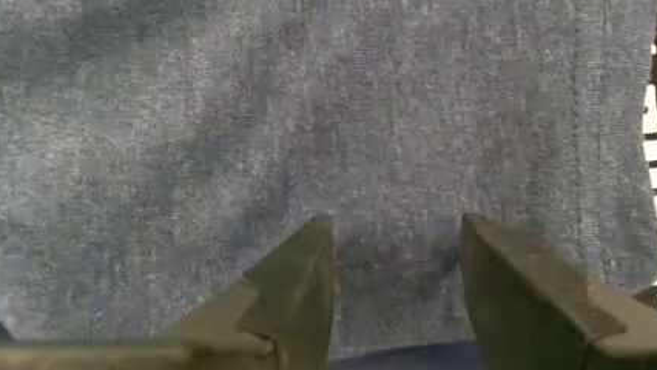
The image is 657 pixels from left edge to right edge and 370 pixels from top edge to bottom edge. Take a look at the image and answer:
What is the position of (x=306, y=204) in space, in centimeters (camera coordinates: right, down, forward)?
(-0.5, 0.4, 11.7)

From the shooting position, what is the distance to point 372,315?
4.62 inches

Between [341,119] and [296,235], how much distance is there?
36mm

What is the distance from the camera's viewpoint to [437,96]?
0.12m

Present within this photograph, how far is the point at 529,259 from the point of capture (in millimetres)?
78

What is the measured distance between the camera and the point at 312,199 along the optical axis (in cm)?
11.7

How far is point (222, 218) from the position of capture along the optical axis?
115mm

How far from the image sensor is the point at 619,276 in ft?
0.36

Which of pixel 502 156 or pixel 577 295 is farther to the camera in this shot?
pixel 502 156

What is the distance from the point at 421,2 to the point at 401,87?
0.80 inches

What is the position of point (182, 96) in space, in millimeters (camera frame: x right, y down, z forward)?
(-33, -20, 116)

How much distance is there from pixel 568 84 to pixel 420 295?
0.06 metres

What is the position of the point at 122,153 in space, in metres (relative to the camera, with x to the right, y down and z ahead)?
(-0.046, -0.007, 0.114)

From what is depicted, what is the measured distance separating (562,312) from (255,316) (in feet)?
0.13

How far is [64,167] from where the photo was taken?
0.372ft

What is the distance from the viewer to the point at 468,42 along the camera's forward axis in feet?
0.38

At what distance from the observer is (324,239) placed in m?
0.09

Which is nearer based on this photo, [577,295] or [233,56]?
[577,295]

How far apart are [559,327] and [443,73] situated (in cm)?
6.7

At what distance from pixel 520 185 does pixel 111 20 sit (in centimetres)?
10.1
